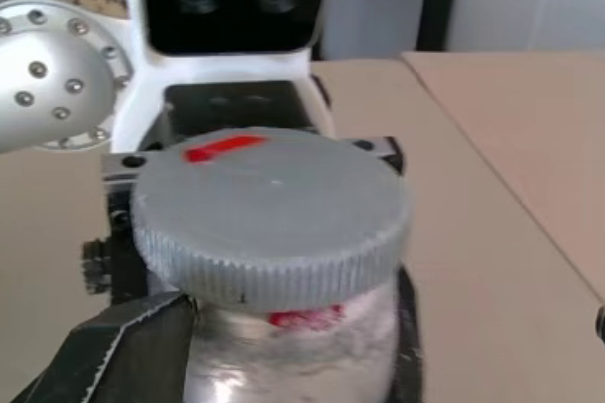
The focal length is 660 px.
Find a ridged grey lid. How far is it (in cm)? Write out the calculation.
Position in the image: (258, 219)
Opposite edges: (133, 220), (410, 220)
Size in pixels = 410 - 133 = 277 px
Actual size ≈ 4.5 cm
Depth = focal length · actual size / size in pixels = 660 · 4.5 / 277 = 10.7 cm
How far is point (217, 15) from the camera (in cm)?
14.3
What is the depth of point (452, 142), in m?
0.561
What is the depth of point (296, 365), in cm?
11.2
